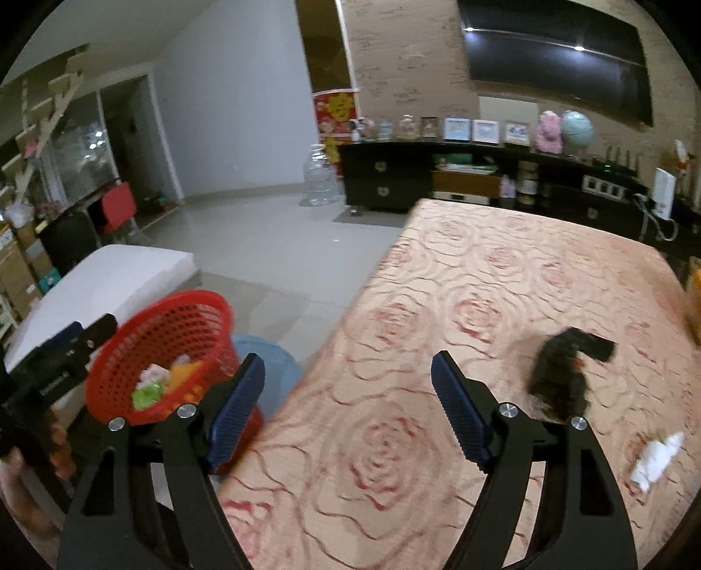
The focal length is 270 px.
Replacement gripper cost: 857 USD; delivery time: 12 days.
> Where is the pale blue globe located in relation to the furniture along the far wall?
On top of the black cabinet
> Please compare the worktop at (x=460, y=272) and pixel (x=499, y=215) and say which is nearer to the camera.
worktop at (x=460, y=272)
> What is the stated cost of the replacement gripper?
857 USD
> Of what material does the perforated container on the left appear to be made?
Plastic
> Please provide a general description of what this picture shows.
The picture shows an indoor living area viewed past black gripper fingers, with a rose-patterned surface holding a dark crumpled item and a white one, a red basket to the left, and a black cabinet beneath a wall-mounted screen.
